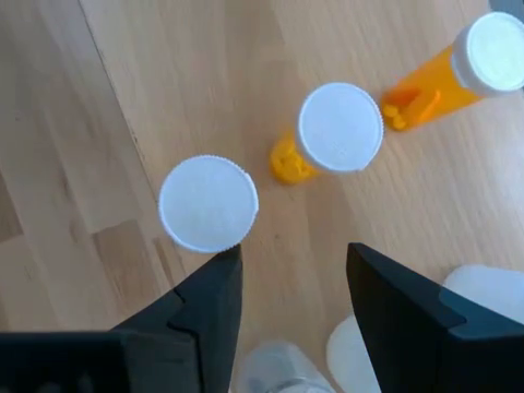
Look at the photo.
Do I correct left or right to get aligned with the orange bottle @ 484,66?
right
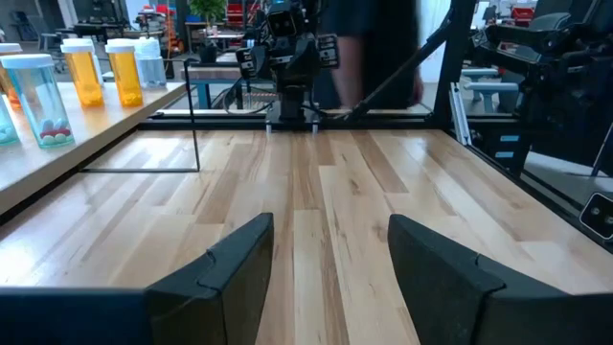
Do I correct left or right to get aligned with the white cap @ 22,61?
left
